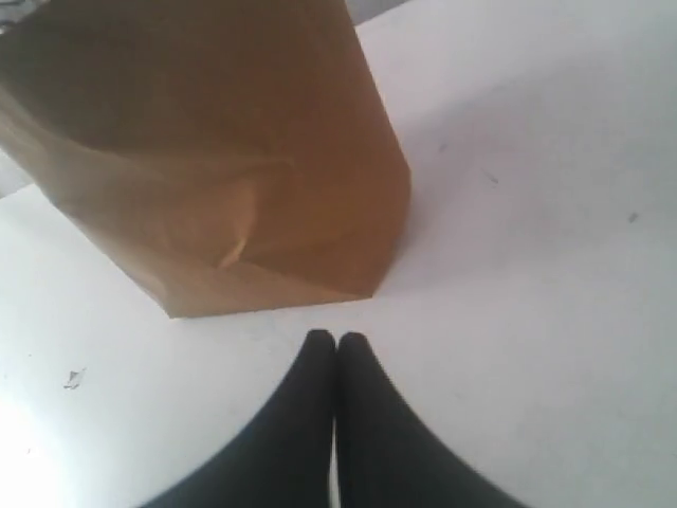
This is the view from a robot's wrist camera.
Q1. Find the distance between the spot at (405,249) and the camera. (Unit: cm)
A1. The distance from the camera to the spot at (405,249) is 39.0 cm.

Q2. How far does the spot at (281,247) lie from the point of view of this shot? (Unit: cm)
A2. The camera is separated from the spot at (281,247) by 36.1 cm.

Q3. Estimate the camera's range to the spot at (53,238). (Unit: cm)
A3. The range from the camera to the spot at (53,238) is 77.1 cm.

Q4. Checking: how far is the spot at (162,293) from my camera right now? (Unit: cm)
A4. Along the camera's viewing axis, the spot at (162,293) is 44.7 cm out.

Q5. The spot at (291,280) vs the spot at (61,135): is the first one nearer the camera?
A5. Nope

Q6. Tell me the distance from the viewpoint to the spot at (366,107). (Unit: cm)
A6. The camera sees the spot at (366,107) at a depth of 34.2 cm.

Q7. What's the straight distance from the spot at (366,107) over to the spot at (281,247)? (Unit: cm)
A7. The real-world distance between the spot at (366,107) and the spot at (281,247) is approximately 11.0 cm.

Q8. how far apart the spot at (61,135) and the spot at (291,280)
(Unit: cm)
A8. The distance separating the spot at (61,135) and the spot at (291,280) is roughly 17.5 cm.

